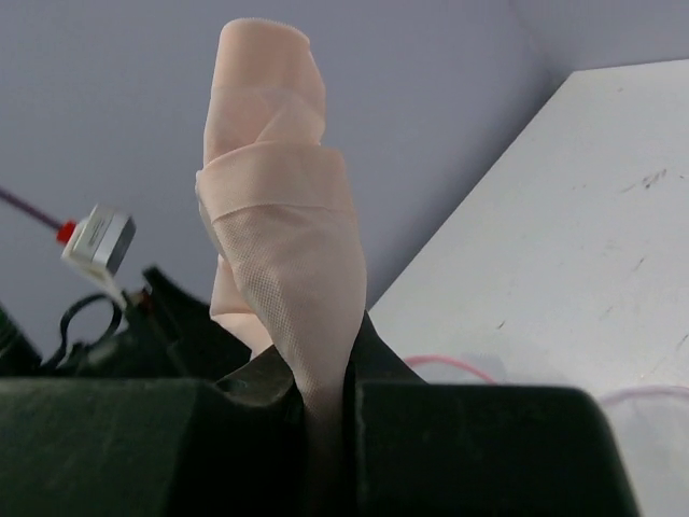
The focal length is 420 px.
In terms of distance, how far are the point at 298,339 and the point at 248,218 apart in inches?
1.05

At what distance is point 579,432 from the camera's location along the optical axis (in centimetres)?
3.1

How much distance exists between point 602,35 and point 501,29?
144 millimetres

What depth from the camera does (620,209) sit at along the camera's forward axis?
0.442 metres

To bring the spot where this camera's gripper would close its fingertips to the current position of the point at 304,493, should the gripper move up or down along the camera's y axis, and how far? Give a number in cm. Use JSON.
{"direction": "down", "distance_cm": 2.4}

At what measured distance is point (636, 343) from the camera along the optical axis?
0.352m

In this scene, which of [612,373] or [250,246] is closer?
[250,246]

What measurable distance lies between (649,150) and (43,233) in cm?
70.0

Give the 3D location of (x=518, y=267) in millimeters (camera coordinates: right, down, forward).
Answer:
(194, 13, 496)

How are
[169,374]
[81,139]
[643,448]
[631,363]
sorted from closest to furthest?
[169,374]
[643,448]
[631,363]
[81,139]

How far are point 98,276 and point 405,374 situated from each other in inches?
10.59

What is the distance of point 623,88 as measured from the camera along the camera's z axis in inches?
21.58

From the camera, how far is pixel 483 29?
0.633m

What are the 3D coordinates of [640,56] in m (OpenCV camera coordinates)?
(0.374, -0.261, 0.546)

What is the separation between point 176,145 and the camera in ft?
1.736

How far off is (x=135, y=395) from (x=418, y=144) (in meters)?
0.656

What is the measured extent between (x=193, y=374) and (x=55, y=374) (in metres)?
0.088

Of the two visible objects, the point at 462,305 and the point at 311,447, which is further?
the point at 462,305

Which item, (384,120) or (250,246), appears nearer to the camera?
(250,246)

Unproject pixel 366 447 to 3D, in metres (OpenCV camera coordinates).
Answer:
(0.001, 0.014, 0.031)

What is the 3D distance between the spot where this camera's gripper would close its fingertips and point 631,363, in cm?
31.3

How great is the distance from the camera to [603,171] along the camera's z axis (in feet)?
1.610

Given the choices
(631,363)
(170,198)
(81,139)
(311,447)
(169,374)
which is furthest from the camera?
(170,198)

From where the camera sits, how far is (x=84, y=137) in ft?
1.606

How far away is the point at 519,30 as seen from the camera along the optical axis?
653 millimetres

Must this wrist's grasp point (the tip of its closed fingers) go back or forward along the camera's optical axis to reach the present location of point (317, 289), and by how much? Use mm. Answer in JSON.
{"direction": "back", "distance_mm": 61}

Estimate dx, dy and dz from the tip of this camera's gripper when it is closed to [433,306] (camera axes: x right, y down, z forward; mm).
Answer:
(111, 47, 411)
